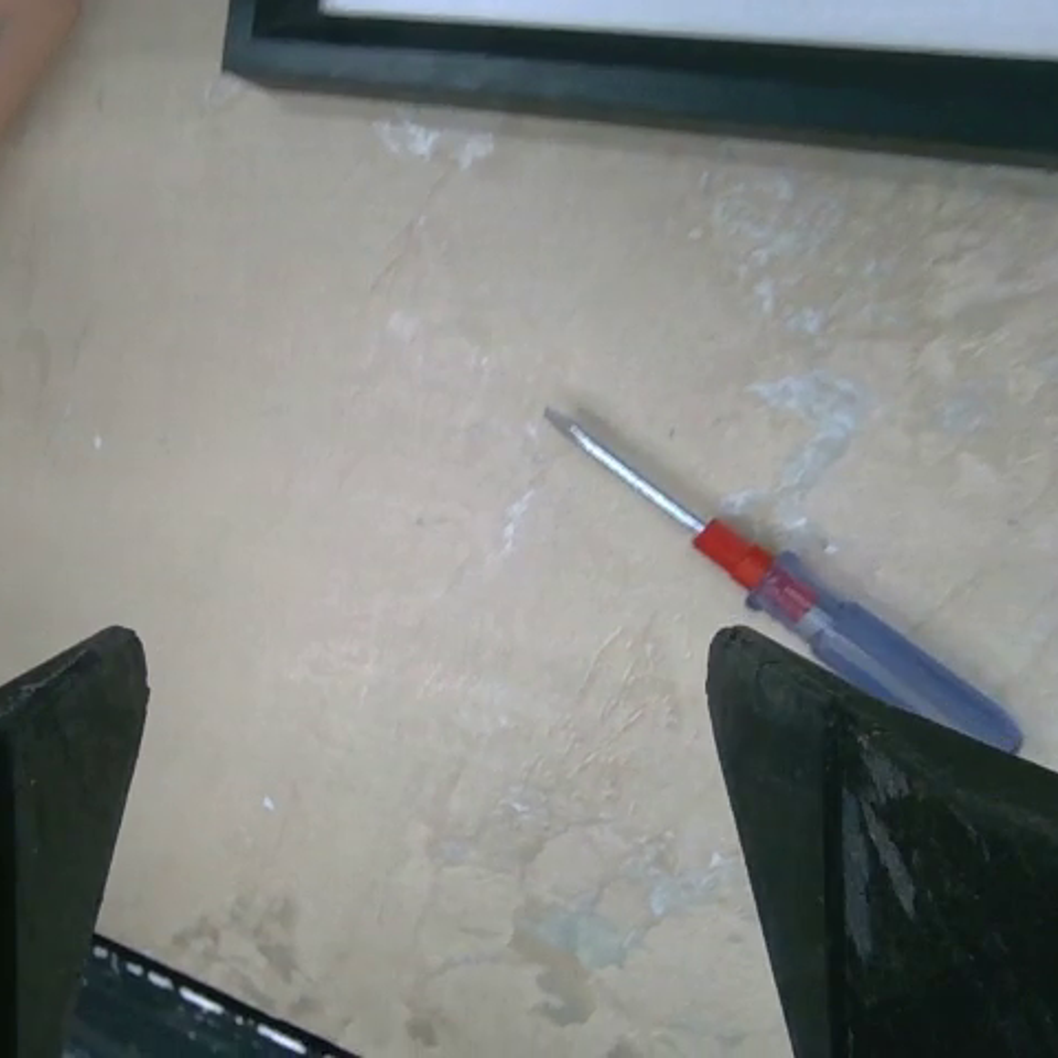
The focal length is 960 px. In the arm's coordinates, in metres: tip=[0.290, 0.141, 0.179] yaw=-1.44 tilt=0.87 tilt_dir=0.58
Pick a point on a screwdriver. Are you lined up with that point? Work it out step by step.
Screwdriver: at (856, 644)
Going straight down, the gripper lands at: (679, 525)
Gap right in the picture ≈ 0.054 m
Gap up in the picture ≈ -0.030 m
Picture right, in the arm's axes = (cos(yaw), sin(yaw)) = (cos(-1.44), sin(-1.44)) = (0.130, -0.991)
Picture up, in the arm's axes = (-sin(yaw), cos(yaw)) = (0.991, 0.130)
Move = gap right * picture right + gap up * picture up = 0.054 * (0.130, -0.991) + (-0.030) * (0.991, 0.130) = (-0.023, -0.057) m
Goal = tip + move = (0.290, 0.141) + (-0.023, -0.057) = (0.267, 0.084) m
Distance to move = sqrt((-0.023)^2 + (-0.057)^2) = 0.061 m
Lined up (within 0.02 m)? 0.061 >= 0.02, so no
